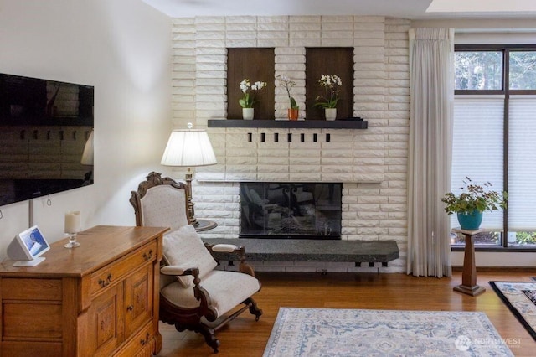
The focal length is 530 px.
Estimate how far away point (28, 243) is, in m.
2.521
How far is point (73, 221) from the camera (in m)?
2.900
